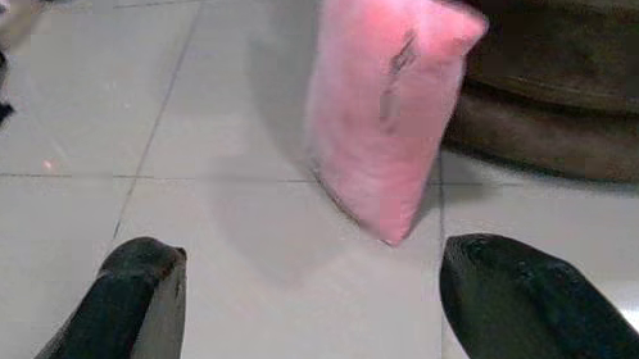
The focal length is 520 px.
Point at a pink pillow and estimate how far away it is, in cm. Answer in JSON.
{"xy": [395, 42], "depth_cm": 59.9}
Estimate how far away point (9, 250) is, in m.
0.947
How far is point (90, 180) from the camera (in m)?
1.013
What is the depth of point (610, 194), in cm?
80.8
